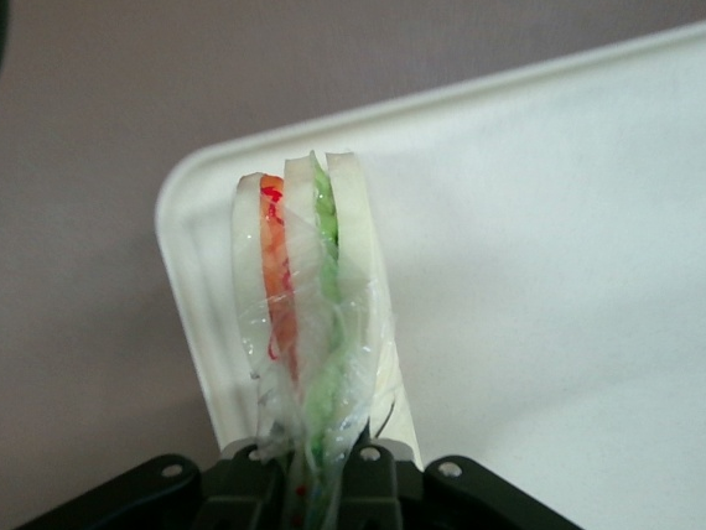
Query: From where this photo was taken, how far away is point (x=588, y=432)? Roughly is fine.
Result: Approximately 9 in.
Query: Depth of point (x=202, y=305) from the viewer? Roughly is fine.
Result: Approximately 9 in.
Query: depth check: point (x=669, y=171) beyond point (x=280, y=398)? (Y/N)
Result: Y.
Query: need distance point (x=280, y=398) to point (x=166, y=268)
Roughly is fine.
Result: Approximately 4 in.
Query: If you stretched a string from point (x=588, y=432) straight to point (x=470, y=47), how long would it be? Roughly is fine.
Result: Approximately 7 in.
Query: Can you measure point (x=202, y=305) to point (x=463, y=305)? Roughly is fine.
Result: Approximately 5 in.
Query: What's the depth to point (x=470, y=47)? Roughly is fine.
Result: Approximately 8 in.
Query: Tell me the distance from the viewpoint to point (x=166, y=268). Roughly is fine.
Result: Approximately 9 in.
